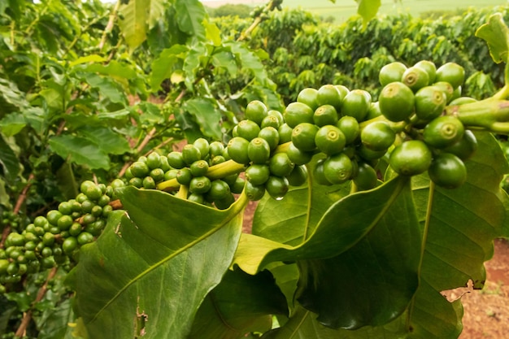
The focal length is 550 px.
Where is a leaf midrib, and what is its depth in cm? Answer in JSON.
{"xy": [175, 254], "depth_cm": 26.4}
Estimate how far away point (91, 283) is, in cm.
28.7
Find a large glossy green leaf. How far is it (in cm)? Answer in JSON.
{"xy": [352, 258], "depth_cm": 25.1}
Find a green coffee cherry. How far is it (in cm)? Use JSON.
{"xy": [396, 102], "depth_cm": 21.0}
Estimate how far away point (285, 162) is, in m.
0.251
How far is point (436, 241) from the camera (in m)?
0.284
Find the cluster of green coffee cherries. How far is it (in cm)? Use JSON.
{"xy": [384, 127], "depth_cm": 21.6}
